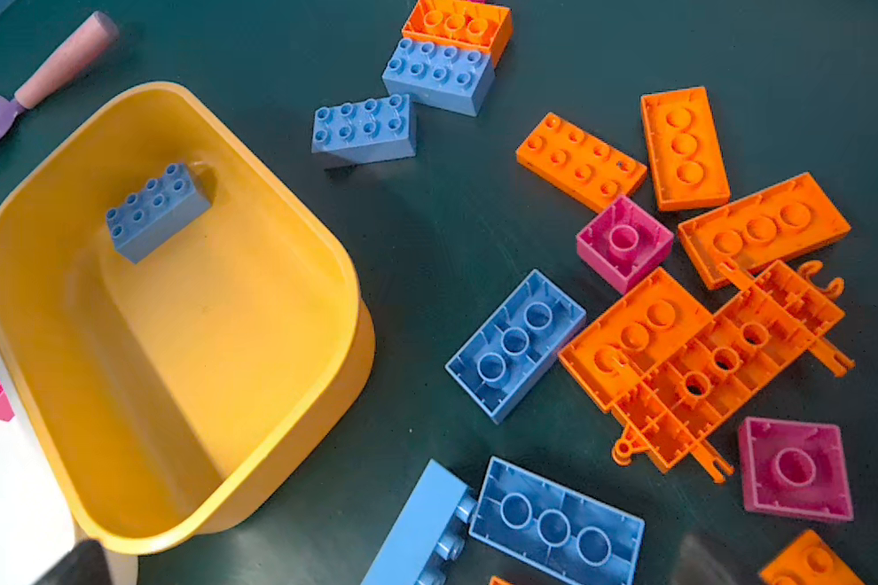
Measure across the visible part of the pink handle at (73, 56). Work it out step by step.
True span ≈ 10.6 cm
Endpoints: (23, 107), (111, 19)
Span in pixels = √((111 - 23)² + (107 - 19)²) = 124 px
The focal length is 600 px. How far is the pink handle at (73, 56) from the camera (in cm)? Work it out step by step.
Distance = focal length × true span / span in pixels = 600 × 10.6 / 124 = 51.3 cm
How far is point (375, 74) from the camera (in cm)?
41.4
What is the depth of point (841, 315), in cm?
24.9
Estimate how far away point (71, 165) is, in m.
0.385
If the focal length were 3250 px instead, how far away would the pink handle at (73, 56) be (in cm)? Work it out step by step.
Distance = focal length × true span / span in pixels = 3250 × 10.6 / 124 = 277.8 cm
